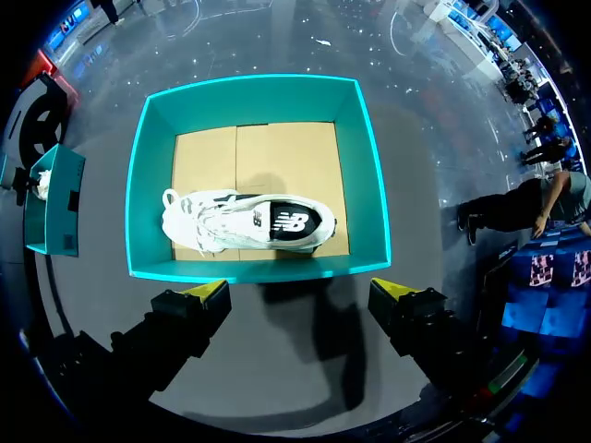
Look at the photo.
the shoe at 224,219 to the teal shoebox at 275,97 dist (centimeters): 22.4
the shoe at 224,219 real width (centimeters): 7.4
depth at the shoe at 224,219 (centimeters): 25.8
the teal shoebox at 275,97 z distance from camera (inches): 11.8
